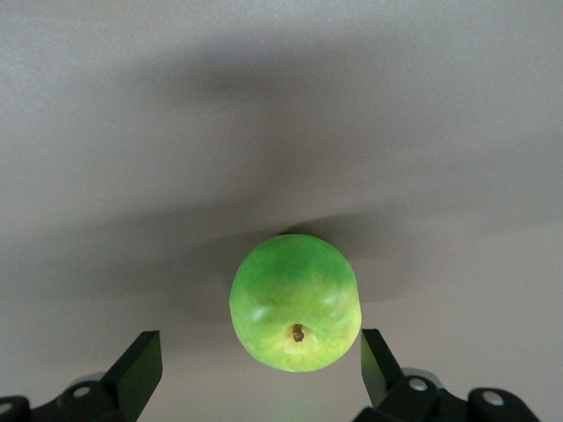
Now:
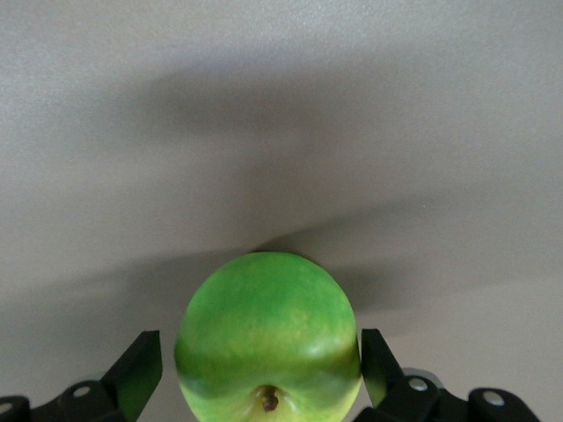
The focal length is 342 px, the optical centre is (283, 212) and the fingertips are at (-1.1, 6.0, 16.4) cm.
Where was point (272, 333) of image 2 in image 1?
[299, 288]
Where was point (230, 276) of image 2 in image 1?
[266, 252]
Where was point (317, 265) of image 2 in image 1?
[327, 243]
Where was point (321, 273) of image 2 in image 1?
[330, 248]
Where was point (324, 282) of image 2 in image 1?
[333, 254]
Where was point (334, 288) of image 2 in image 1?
[340, 258]
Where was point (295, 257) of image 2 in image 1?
[311, 237]
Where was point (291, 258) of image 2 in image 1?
[309, 238]
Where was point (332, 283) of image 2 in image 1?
[339, 255]
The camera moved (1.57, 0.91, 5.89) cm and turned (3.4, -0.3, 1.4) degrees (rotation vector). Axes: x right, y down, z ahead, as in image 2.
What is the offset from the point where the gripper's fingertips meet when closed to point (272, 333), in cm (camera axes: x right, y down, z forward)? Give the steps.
Match in image 1: (299, 288)
Lens distortion: small
With the camera's turn undone = (299, 288) rotated by (-3.4, 0.3, -1.4) degrees = (303, 309)
Disparity in x = 303 − 272 = 31 px
Pixels from centre = 303 − 283 = 20 px
Depth = (focal length × move right − pixels from centre × move ahead) ÷ disparity = (342 × 1.57 − 20 × 5.89) ÷ 31 = (536.94 − 117.8) ÷ 31 = 419.14 ÷ 31 = 13.5 cm
Right of the camera = (x − centre x) × depth ÷ focal length = (272 − 283) × 13.5 ÷ 342 = -0.4 cm
Down from the camera = (y − centre y) × depth ÷ focal length = (333 − 212) × 13.5 ÷ 342 = 4.8 cm
From the fingertips = (right, down, depth) − fingertips = (-0.4, 4.8, 13.5) − (-1.1, 6.0, 16.4) = (0.7, -1.2, -2.9) cm
Between the fingers? maybe
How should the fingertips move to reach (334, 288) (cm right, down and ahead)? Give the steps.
Match in image 1: (340, 258)
Lens distortion: small, but the parallax is too slight for a reliable depth
Estimated depth ≈ 15.1 cm
Right of the camera = (x − centre x) × depth ÷ focal length = (334 − 283) × 15.1 ÷ 342 = 2.3 cm
Down from the camera = (y − centre y) × depth ÷ focal length = (288 − 212) × 15.1 ÷ 342 = 3.4 cm
From the fingertips = (right, down, depth) − fingertips = (2.3, 3.4, 15.1) − (-1.1, 6.0, 16.4) = (3.4, -2.6, -1.3) cm
Between the fingers? no
